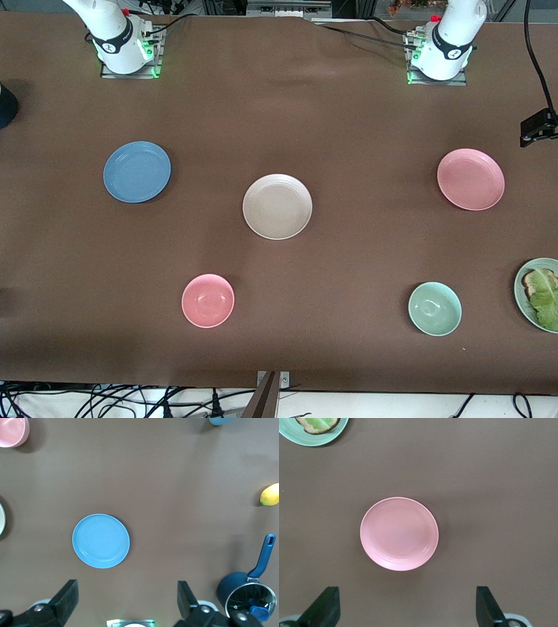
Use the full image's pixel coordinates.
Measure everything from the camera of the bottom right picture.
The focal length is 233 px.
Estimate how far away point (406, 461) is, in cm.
56.4
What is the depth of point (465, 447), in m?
0.552
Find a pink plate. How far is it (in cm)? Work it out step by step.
Location: (399, 533)
Endpoints: (360, 534), (438, 534)
Apparent size = 438 - 360 = 78 px
True size: about 19.9 cm
Depth = focal length * true size / apparent size = 233 * 19.9 / 78 = 59.4 cm
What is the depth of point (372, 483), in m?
0.579
